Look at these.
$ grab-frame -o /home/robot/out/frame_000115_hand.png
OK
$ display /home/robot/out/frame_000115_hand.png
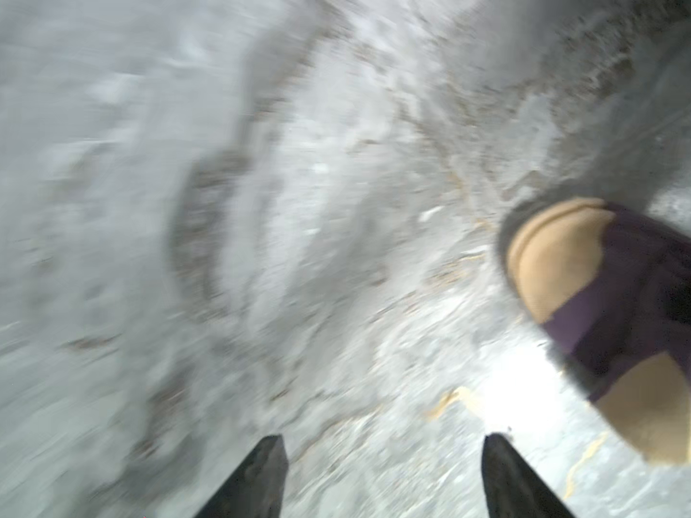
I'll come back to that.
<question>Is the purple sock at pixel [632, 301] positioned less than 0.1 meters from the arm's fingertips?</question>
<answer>no</answer>
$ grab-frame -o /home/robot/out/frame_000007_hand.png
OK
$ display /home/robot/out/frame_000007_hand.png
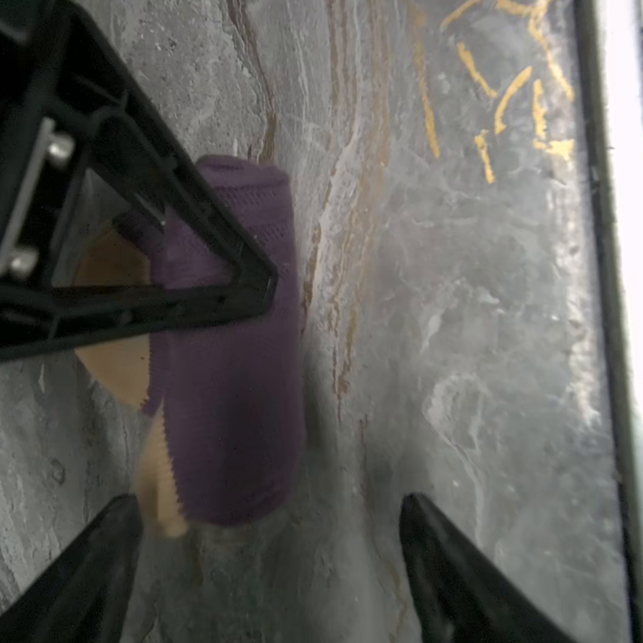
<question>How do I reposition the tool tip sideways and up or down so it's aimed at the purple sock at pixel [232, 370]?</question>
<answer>0.011 meters to the left, then 0.023 meters up</answer>
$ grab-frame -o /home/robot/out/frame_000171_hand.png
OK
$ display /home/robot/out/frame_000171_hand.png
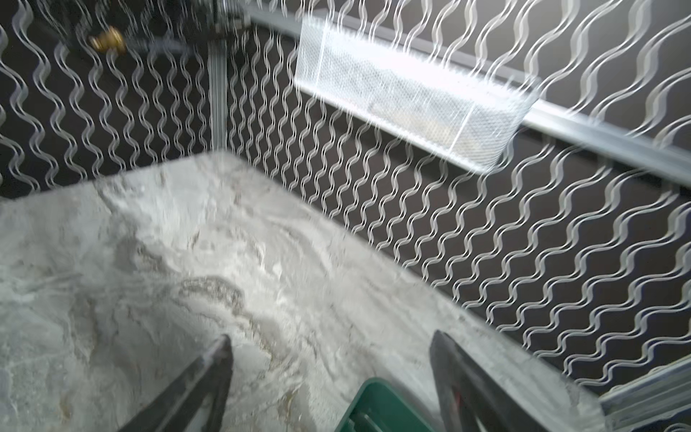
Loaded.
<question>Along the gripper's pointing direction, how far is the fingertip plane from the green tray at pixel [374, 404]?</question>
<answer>roughly 0.124 meters</answer>
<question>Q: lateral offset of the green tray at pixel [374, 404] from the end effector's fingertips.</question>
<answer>0.058 meters to the right</answer>
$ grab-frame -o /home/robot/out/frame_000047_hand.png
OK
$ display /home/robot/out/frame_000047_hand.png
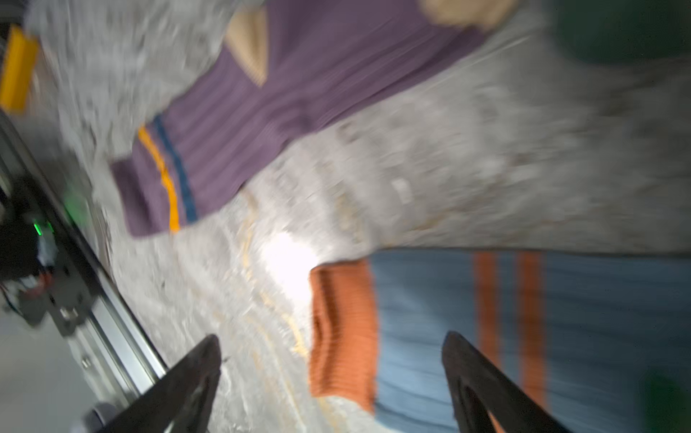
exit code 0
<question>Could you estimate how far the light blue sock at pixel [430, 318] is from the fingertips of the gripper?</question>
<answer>roughly 0.076 meters</answer>
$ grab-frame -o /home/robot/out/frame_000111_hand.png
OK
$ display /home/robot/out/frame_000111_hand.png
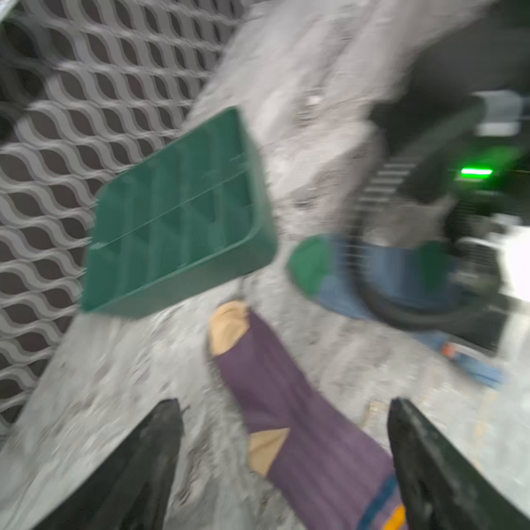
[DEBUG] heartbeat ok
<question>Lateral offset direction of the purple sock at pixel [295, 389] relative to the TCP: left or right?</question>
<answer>right</answer>
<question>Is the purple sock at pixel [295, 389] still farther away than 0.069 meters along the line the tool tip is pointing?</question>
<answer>yes</answer>
